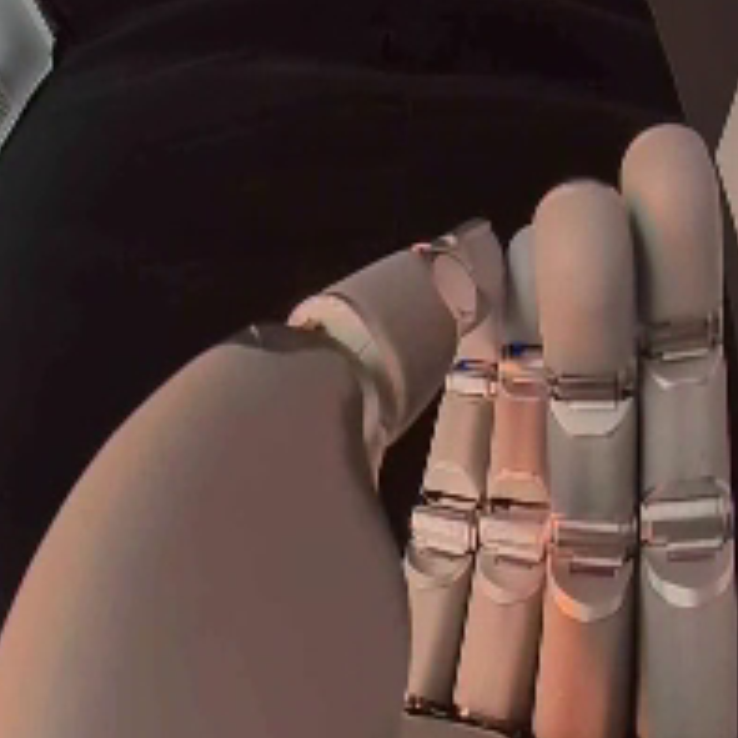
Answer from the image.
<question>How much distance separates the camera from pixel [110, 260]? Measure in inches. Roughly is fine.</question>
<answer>31 inches</answer>
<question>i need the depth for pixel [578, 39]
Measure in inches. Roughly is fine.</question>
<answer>30 inches</answer>
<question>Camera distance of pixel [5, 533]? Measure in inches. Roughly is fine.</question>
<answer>25 inches</answer>
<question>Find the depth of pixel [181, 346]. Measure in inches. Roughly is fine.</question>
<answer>27 inches</answer>
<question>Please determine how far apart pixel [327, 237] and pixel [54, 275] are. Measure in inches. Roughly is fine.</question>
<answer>22 inches</answer>
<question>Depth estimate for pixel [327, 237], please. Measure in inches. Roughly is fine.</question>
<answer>27 inches</answer>
